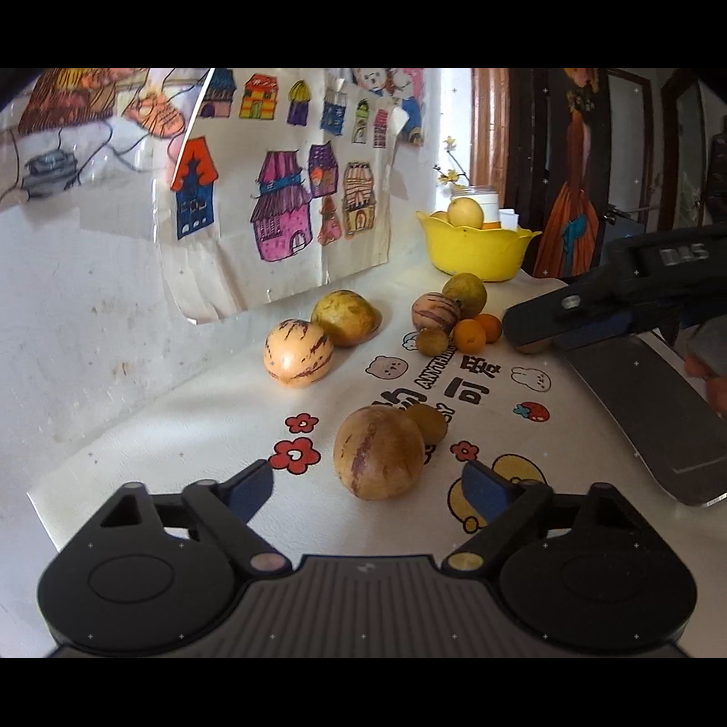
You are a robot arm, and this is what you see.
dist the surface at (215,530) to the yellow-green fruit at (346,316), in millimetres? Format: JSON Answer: {"estimate_mm": 239}
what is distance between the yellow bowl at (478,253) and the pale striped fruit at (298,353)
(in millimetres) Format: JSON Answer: {"estimate_mm": 369}
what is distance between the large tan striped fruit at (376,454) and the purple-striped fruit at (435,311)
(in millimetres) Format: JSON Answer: {"estimate_mm": 190}
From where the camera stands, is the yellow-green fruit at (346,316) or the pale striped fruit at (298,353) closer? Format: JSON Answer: {"estimate": "pale striped fruit"}
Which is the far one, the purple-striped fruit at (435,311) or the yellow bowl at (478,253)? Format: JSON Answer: {"estimate": "yellow bowl"}
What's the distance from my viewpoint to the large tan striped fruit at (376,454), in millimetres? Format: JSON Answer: {"estimate_mm": 155}
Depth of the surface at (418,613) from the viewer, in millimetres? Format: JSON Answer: {"estimate_mm": 44}
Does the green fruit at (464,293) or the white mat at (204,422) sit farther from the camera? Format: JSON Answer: {"estimate": "green fruit"}
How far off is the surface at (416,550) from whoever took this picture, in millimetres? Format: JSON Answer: {"estimate_mm": 146}
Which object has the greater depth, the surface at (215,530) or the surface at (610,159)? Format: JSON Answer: {"estimate": "surface at (610,159)"}
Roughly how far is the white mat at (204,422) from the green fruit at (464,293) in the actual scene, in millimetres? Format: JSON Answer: {"estimate_mm": 290}
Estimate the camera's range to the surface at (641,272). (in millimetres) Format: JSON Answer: {"estimate_mm": 92}
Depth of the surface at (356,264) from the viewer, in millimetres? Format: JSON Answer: {"estimate_mm": 426}
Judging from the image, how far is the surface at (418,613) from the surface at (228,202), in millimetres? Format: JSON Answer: {"estimate_mm": 294}
